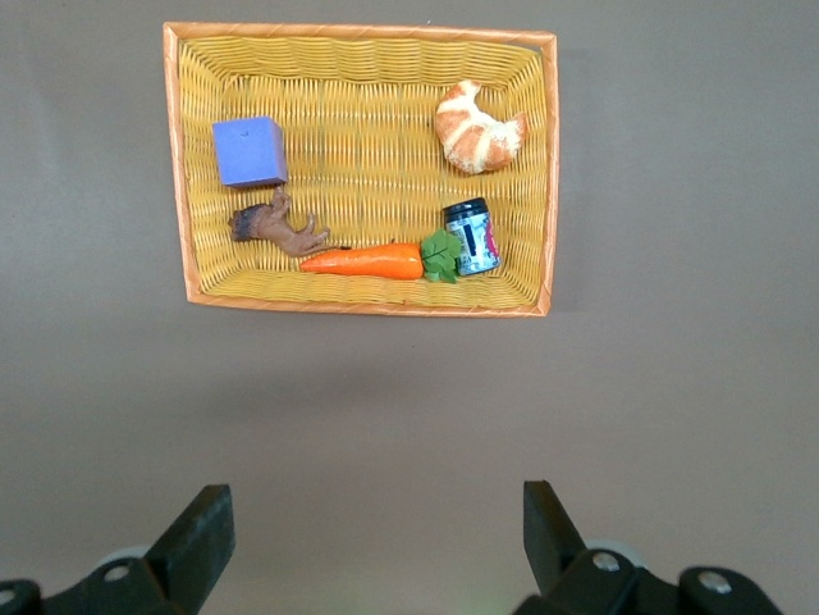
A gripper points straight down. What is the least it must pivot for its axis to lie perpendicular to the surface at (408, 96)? 0°
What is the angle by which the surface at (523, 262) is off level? 62°
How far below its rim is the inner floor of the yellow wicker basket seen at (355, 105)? 69 mm
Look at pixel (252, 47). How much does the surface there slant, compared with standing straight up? 22°
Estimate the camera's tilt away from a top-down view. 9°
